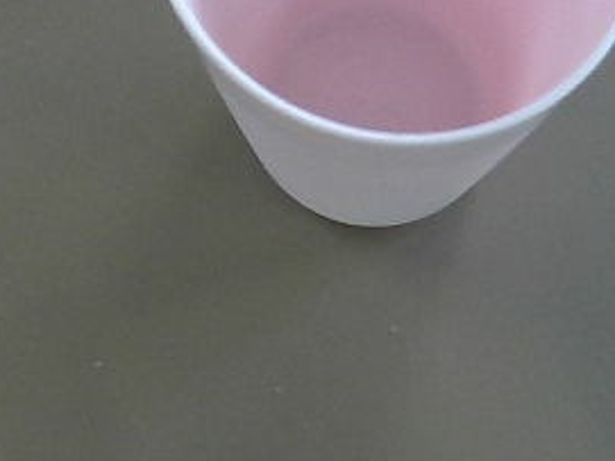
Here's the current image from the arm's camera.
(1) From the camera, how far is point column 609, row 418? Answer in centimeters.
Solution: Looks like 22.8 centimeters.
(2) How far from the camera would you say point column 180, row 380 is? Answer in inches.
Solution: Its depth is about 9.1 inches.
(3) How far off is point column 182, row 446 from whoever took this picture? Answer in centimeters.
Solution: Around 22.8 centimeters.
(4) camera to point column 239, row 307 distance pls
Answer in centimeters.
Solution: It's about 23.5 centimeters away.
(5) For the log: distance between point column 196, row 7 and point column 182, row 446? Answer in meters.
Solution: Looks like 0.097 meters.
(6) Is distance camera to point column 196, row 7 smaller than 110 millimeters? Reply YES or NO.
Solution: NO
